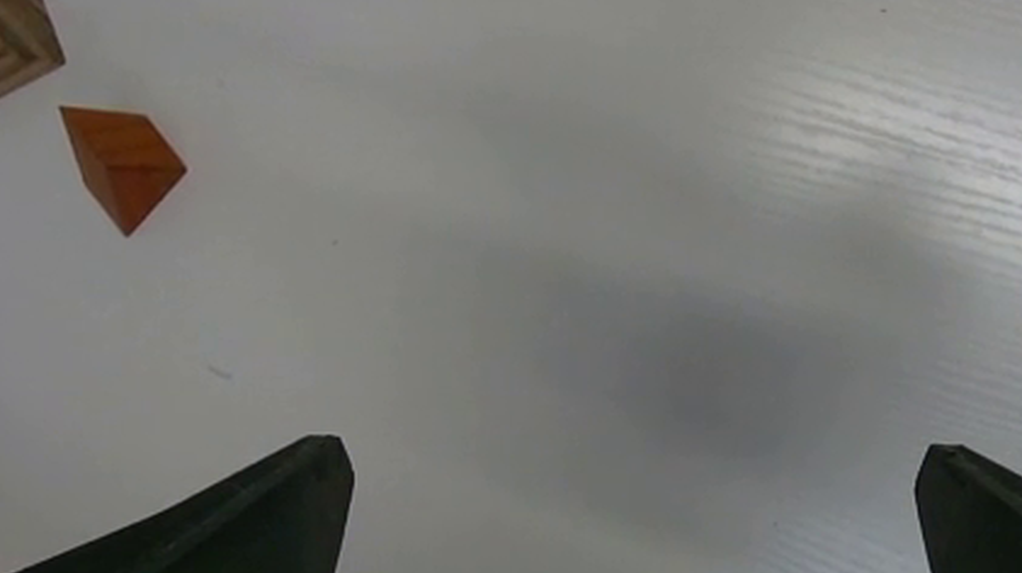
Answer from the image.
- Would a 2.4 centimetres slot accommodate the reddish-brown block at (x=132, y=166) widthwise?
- No
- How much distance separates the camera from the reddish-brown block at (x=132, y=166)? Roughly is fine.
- 0.35 metres
